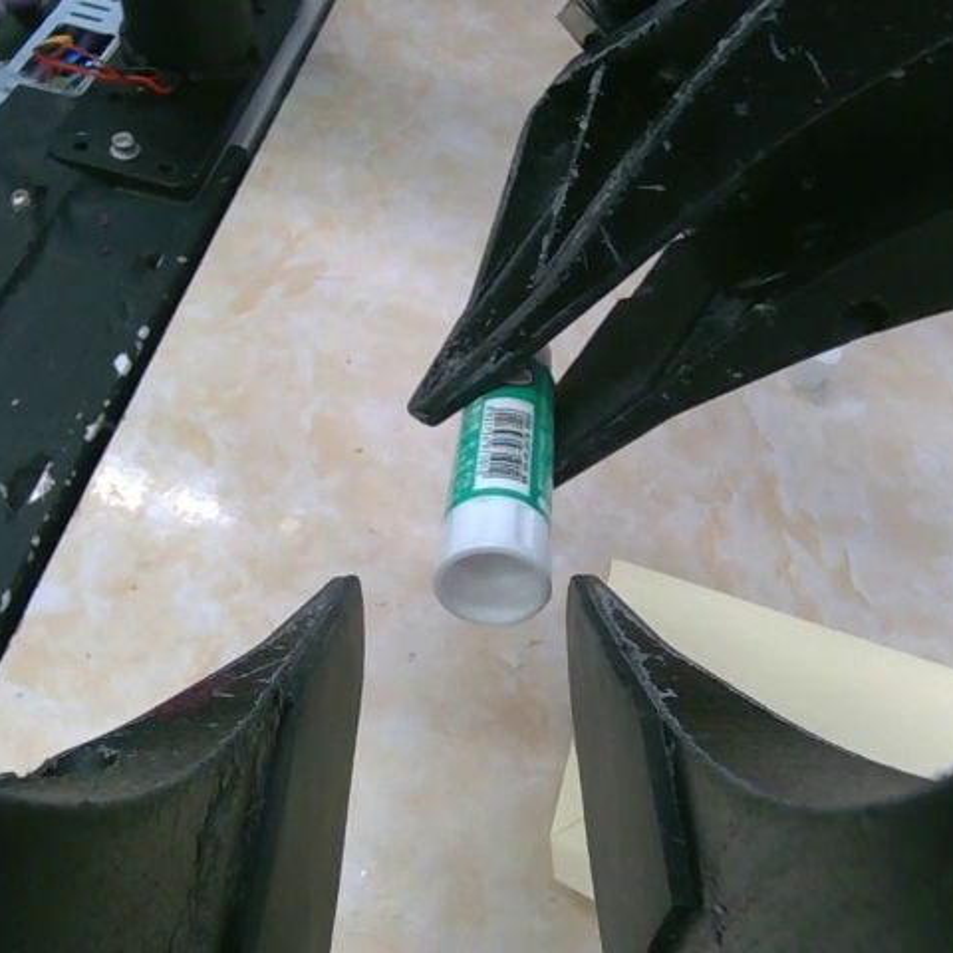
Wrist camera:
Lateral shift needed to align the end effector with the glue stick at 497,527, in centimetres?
0.5 to the right
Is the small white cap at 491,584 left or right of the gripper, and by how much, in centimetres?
0.4 to the right
